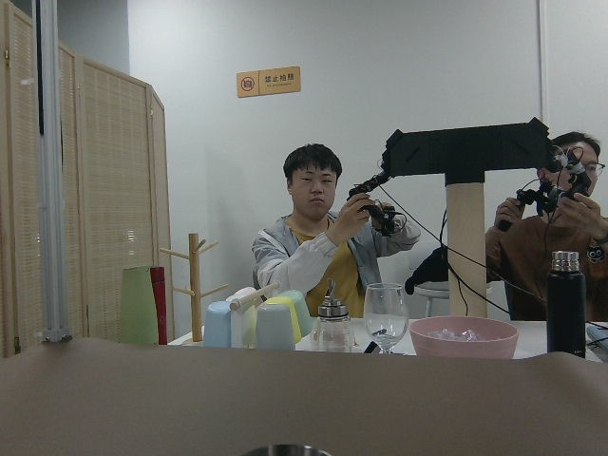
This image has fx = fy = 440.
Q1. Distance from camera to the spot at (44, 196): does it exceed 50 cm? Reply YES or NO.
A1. YES

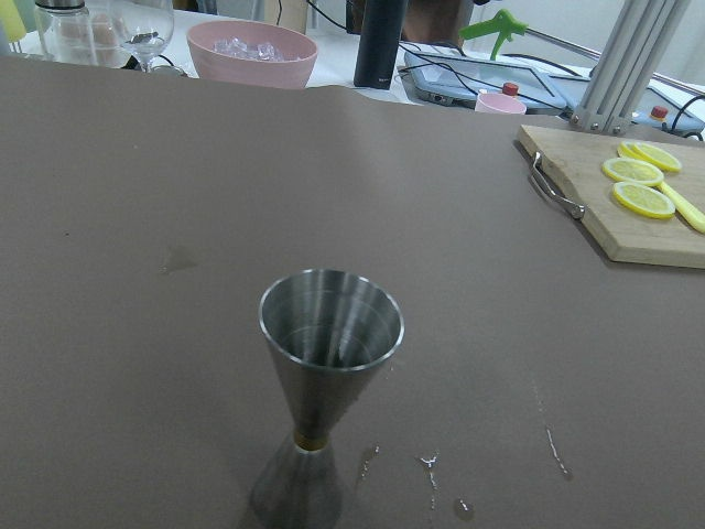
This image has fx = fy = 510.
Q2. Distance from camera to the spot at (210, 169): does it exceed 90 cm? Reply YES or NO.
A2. NO

